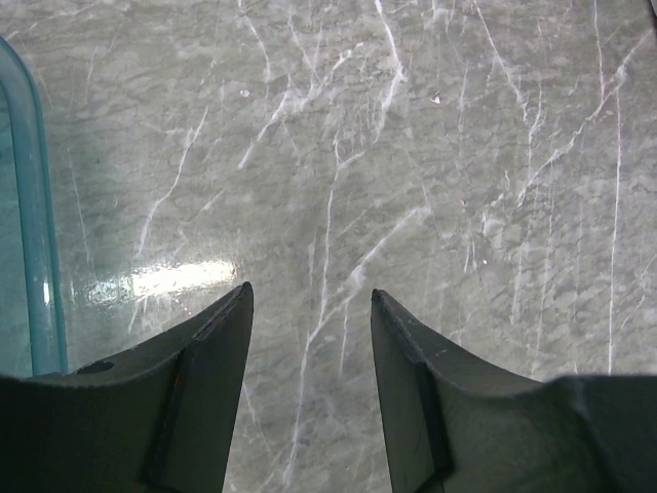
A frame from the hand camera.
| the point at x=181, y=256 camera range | 30.6 cm. |
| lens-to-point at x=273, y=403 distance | 30.4 cm. |
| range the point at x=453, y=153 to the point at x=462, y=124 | 3.2 cm. |
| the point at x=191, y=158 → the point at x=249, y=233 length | 7.6 cm. |
